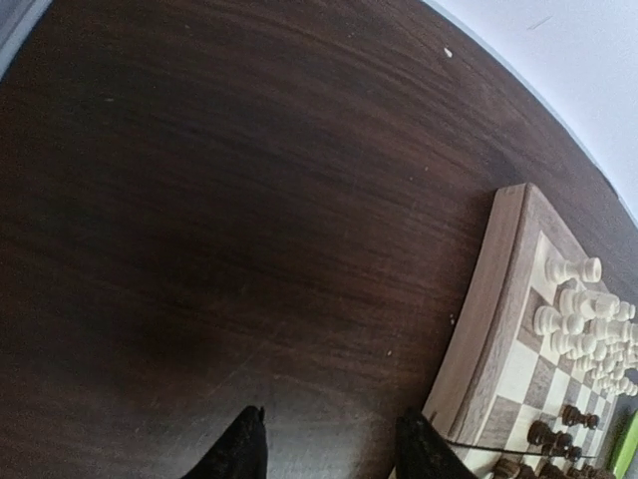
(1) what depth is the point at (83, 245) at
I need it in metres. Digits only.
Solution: 0.098
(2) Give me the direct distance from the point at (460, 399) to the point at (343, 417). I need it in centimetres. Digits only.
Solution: 5.6
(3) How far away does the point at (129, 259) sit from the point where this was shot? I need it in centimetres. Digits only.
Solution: 10.5
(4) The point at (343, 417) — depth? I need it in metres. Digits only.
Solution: 0.137
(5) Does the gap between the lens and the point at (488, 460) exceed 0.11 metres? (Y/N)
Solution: Y.
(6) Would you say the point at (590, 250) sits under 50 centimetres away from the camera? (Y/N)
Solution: Y.
